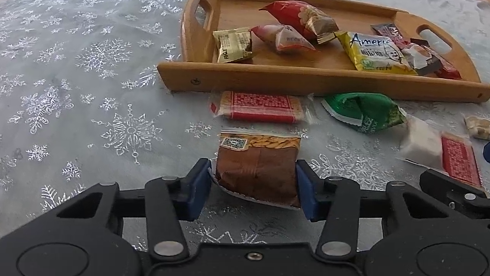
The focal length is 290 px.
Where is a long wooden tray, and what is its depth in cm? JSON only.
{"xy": [317, 81], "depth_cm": 23.7}
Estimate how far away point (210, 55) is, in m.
0.273
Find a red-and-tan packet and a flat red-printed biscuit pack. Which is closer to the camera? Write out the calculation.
Red-and-tan packet: at (300, 18), depth: about 31.2 cm
Flat red-printed biscuit pack: at (262, 106), depth: about 21.9 cm
Depths: 21.9 < 31.2
Answer: flat red-printed biscuit pack
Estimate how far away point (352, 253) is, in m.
0.057
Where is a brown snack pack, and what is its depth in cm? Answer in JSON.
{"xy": [260, 167], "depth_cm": 13.9}
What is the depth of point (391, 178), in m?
0.173
